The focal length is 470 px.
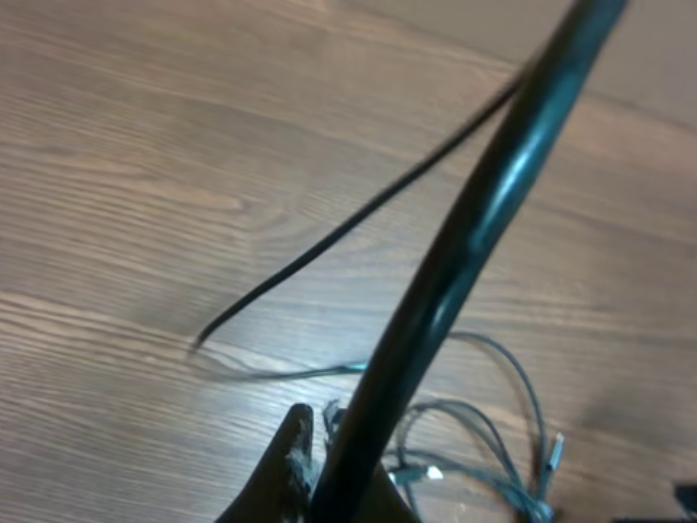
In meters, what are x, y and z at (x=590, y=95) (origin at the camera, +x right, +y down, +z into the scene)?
(0.279, -0.192, 0.555)

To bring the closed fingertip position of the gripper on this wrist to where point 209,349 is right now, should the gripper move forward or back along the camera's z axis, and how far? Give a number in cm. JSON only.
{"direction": "forward", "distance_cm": 26.6}

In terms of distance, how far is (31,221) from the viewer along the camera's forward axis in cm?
35.0

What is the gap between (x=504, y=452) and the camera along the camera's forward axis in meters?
0.405

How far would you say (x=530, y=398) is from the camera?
0.425 metres

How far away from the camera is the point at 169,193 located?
38.6 centimetres

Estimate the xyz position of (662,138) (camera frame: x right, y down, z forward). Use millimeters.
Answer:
(370, -145, 568)

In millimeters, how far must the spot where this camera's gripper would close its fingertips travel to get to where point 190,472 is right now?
288

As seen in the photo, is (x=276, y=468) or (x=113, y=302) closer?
(x=276, y=468)

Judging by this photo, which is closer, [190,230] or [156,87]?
[190,230]

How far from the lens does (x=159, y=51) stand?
419 mm

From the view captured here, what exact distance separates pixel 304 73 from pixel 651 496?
504 millimetres

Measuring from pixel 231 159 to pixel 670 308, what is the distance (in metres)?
0.465

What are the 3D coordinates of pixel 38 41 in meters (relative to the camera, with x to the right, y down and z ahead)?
(-0.266, -0.189, 0.391)

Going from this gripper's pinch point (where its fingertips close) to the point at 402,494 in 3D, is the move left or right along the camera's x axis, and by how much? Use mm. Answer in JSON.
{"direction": "right", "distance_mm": 48}

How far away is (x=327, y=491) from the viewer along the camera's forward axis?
65mm

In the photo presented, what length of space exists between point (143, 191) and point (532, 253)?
0.364 metres

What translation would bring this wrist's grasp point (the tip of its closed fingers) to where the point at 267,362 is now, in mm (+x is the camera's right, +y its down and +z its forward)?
(-59, 46, 275)

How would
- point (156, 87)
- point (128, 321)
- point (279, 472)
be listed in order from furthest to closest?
1. point (156, 87)
2. point (128, 321)
3. point (279, 472)

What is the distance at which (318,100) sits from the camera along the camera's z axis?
0.451m

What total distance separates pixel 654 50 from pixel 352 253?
1.650 feet

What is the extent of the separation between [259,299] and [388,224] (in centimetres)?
13.7

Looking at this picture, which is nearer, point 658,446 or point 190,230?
point 190,230

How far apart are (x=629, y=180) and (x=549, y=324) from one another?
20.9 cm

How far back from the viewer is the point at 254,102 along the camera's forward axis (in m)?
0.432

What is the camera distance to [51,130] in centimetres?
37.3

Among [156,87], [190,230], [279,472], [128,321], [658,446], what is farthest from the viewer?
[658,446]
